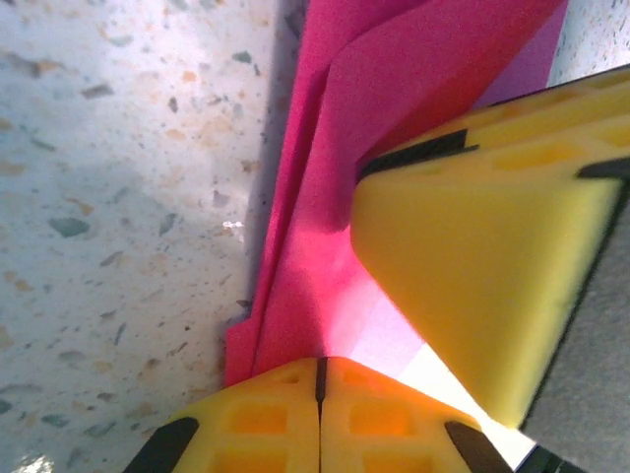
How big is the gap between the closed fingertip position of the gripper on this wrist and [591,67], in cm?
14.3

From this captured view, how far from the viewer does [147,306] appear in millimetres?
60

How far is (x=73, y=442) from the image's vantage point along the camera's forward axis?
6.0 cm

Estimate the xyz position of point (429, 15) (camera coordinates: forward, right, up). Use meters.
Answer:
(0.073, 0.022, 0.042)

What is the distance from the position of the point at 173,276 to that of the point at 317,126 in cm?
3.4

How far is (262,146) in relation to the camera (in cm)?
6.4

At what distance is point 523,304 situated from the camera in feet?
0.145

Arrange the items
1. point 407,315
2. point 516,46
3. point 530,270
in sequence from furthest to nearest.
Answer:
1. point 516,46
2. point 407,315
3. point 530,270

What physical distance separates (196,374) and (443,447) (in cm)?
4.4

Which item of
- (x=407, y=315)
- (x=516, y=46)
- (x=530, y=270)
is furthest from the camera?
(x=516, y=46)

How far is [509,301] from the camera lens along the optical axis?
0.046 meters

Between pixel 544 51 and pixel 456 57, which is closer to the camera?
pixel 456 57

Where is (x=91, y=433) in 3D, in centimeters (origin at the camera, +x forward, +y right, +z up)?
(6.2, -3.6, -3.2)

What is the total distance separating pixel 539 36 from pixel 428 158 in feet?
0.231

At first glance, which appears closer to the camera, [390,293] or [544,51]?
[390,293]

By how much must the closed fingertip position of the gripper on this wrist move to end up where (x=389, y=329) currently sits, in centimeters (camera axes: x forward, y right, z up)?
(1.2, 1.9, 0.9)

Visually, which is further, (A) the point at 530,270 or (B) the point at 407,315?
(B) the point at 407,315

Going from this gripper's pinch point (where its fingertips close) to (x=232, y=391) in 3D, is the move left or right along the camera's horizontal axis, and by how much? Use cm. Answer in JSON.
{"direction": "left", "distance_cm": 1.7}

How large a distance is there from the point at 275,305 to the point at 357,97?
0.138ft

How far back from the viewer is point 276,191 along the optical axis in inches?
2.62

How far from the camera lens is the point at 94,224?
5.2cm

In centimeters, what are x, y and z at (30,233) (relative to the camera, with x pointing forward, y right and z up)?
(4.7, -3.6, 0.0)

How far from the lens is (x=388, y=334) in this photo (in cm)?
10.6

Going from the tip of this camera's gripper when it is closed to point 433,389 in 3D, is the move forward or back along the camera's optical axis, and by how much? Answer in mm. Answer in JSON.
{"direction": "forward", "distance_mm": 52}

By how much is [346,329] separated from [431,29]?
6.8 cm

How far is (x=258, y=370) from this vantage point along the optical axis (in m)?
0.079
